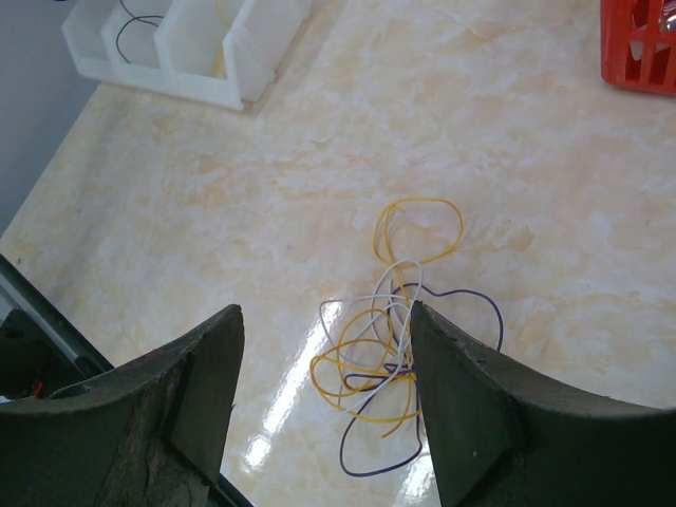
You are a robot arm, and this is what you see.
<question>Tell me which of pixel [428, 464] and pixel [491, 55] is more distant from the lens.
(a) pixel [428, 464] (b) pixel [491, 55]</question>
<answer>b</answer>
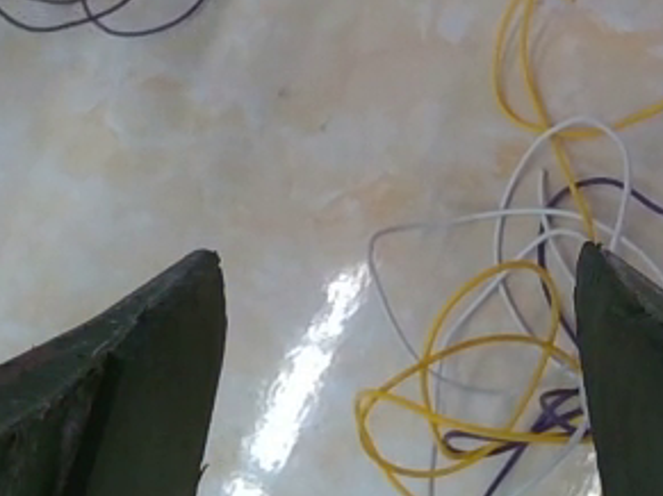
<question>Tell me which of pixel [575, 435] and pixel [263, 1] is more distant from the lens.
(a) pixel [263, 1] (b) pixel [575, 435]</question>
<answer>a</answer>
